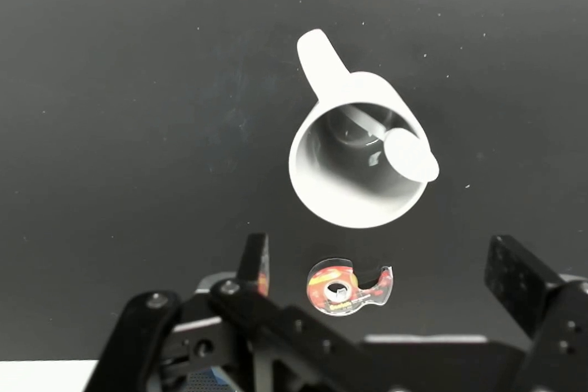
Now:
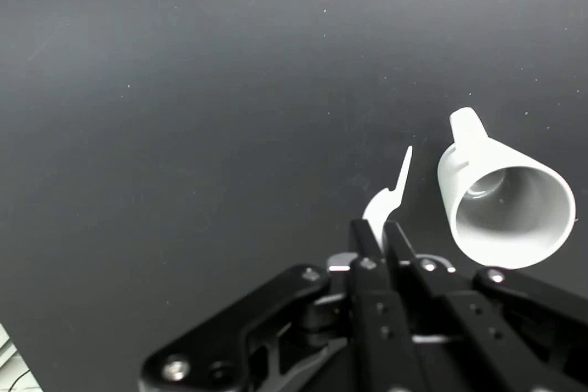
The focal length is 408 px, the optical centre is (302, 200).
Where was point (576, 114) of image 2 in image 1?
[478, 62]
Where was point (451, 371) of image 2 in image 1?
on the gripper
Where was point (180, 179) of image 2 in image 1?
[25, 95]
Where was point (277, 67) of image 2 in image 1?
out of view
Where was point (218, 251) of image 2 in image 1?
[78, 186]
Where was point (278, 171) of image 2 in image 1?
[141, 96]
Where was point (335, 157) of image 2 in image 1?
[207, 86]
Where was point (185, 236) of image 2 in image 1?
[38, 165]
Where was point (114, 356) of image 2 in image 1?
out of view
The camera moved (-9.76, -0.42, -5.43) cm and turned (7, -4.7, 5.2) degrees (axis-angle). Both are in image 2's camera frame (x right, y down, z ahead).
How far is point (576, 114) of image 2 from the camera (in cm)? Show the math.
Match in image 1: (478, 62)
Lens distortion: small
Without the rotation = (478, 62) rotated by (-7, 4.7, -5.2) degrees = (501, 95)
Disparity in x = 501 - 576 = -75 px
Pixels from centre = 501 - 302 = 199 px
Depth = (focal length * move right - pixels from centre * move ahead) / disparity = (408 * (-9.76) - 199 * (-5.43)) / (-75) = (-3982.08 - (-1080.57)) / (-75) = -2901.51 / (-75) = 38.7 cm
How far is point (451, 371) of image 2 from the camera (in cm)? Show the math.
Match in image 1: it moves with the camera, so can't triangulate
Depth by eye: about 8.7 cm
